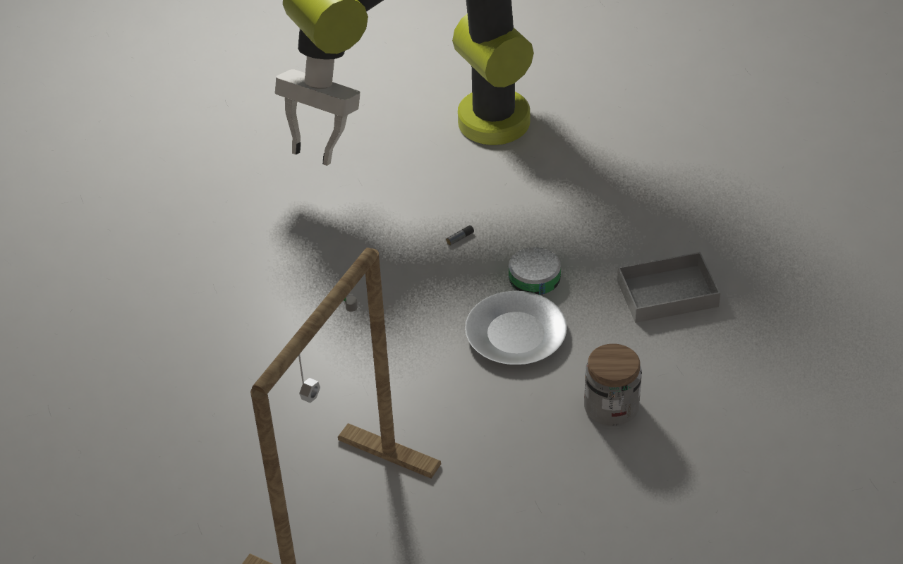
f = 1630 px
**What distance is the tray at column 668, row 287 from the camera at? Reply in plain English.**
I'd say 2.64 m.

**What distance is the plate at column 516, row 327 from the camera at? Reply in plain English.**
I'd say 2.59 m.

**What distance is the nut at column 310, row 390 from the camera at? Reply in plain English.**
I'd say 2.07 m.

